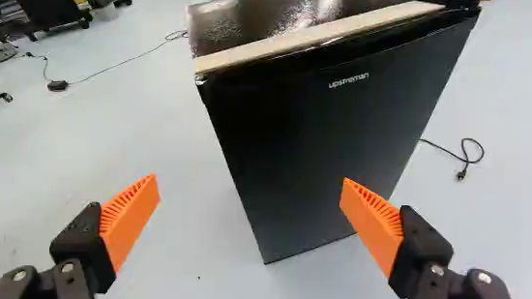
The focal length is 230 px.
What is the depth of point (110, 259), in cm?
11.7
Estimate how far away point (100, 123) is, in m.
1.647
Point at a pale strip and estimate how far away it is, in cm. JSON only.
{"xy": [320, 39], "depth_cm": 36.3}
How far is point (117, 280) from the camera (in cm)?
88.0
